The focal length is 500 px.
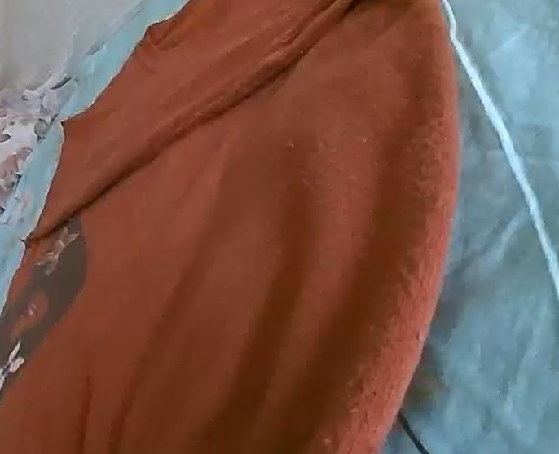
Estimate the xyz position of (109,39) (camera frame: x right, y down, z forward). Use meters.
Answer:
(-0.260, -0.324, 0.764)

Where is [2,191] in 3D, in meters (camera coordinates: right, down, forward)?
(-0.465, -0.080, 0.772)

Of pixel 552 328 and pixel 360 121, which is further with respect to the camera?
pixel 360 121

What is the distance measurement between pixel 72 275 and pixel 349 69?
0.256 meters

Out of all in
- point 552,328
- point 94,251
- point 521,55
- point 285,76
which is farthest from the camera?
point 94,251

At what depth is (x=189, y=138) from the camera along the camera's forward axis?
365 millimetres

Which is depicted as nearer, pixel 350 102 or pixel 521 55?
pixel 521 55

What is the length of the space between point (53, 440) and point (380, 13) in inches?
11.87

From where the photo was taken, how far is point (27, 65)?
82.6cm

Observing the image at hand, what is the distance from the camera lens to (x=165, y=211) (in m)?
0.316

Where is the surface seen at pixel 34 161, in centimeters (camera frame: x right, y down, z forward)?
(-39.4, -12.4, 76.0)

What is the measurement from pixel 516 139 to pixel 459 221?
39mm

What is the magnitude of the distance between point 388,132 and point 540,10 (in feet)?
0.328

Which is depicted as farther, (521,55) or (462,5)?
(462,5)

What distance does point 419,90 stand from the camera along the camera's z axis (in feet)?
0.604

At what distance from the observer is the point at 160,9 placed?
0.649 meters

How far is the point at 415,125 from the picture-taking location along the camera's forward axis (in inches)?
6.79

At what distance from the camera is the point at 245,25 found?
42.4 centimetres

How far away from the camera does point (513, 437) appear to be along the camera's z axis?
104 mm

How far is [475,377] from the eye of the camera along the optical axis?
11.9 centimetres

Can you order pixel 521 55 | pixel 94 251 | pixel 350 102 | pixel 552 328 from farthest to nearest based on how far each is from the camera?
pixel 94 251
pixel 350 102
pixel 521 55
pixel 552 328

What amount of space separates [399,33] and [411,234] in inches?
5.02

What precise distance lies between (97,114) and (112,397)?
408mm
